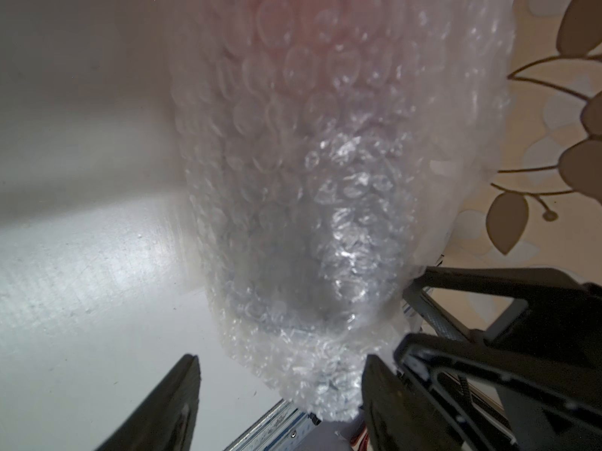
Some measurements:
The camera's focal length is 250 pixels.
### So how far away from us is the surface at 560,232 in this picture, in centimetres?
44.8 centimetres

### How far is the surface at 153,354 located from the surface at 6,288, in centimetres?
8.9 centimetres

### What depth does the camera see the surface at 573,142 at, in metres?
0.395 metres

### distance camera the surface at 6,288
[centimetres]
10.0 centimetres

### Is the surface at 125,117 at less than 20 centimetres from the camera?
Yes

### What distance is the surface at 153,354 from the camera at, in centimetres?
16.3 centimetres

